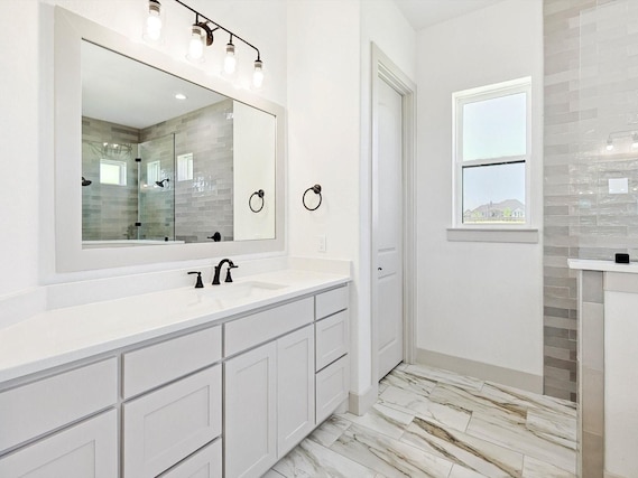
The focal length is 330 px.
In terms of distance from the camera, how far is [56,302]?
49.7 inches

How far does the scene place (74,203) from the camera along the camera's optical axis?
4.38 ft

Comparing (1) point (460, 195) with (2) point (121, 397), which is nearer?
(2) point (121, 397)

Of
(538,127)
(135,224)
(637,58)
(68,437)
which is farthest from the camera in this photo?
(538,127)

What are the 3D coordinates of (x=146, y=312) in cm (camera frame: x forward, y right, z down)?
(124, -66, 28)

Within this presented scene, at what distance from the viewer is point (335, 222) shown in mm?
2243

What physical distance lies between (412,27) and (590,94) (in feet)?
4.86

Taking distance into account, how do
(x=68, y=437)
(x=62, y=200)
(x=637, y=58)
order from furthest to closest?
(x=637, y=58) > (x=62, y=200) > (x=68, y=437)

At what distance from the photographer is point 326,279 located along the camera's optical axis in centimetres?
202

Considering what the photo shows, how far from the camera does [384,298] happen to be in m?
2.74

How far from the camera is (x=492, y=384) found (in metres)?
2.66

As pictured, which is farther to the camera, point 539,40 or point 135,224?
point 539,40

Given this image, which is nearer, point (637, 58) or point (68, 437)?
point (68, 437)

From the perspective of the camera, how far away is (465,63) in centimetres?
278

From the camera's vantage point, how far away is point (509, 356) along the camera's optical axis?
2.63m

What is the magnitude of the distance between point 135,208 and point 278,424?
126 centimetres

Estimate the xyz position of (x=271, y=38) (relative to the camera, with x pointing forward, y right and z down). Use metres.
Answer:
(2.33, -0.34, -1.42)

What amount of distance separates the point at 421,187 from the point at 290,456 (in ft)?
7.49

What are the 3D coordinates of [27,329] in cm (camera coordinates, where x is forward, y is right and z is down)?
(102, -93, 29)

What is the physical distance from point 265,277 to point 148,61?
134 cm

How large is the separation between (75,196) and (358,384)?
1.90 metres

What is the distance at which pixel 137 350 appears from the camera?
3.33 feet

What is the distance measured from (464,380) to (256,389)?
1.99 meters
